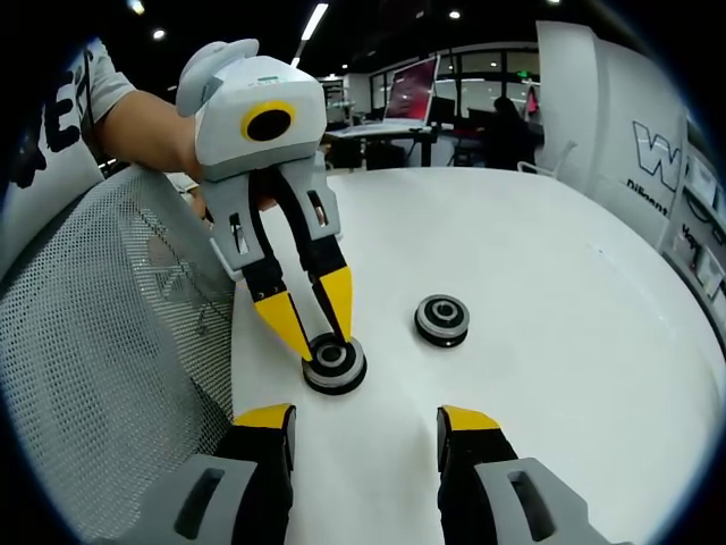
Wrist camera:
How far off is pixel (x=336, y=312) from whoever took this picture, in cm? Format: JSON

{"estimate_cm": 14.7}

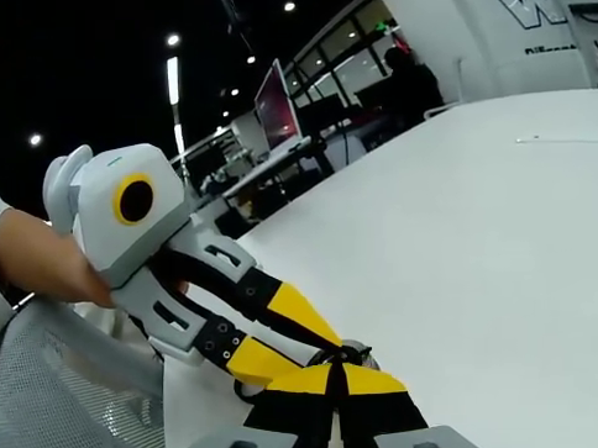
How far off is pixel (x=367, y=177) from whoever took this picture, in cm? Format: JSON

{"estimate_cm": 49.7}

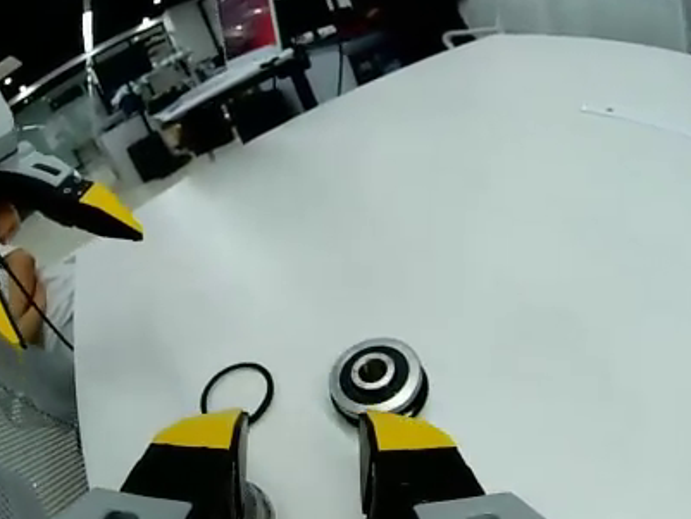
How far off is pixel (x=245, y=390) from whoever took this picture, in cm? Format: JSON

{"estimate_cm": 18.6}

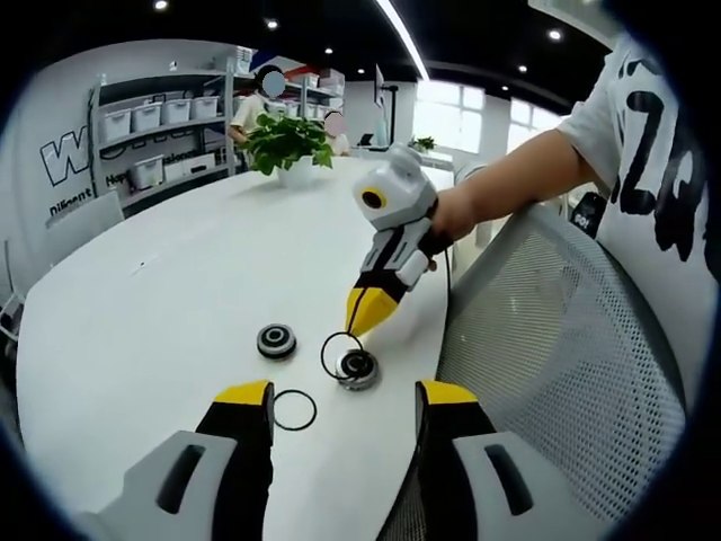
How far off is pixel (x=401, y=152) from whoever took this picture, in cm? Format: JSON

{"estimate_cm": 20.8}

